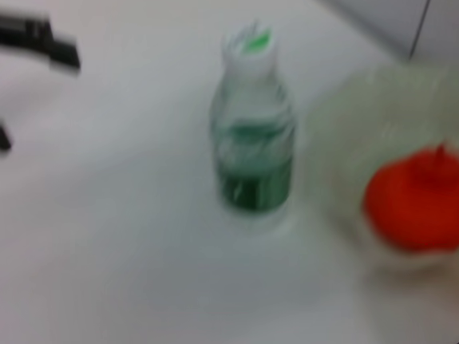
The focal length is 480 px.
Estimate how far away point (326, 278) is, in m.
0.373
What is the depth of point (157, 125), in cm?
47.5
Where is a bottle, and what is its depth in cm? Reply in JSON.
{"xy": [253, 134], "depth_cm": 30.7}
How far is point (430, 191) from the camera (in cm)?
35.1
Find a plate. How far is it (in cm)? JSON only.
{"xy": [377, 102], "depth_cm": 44.1}
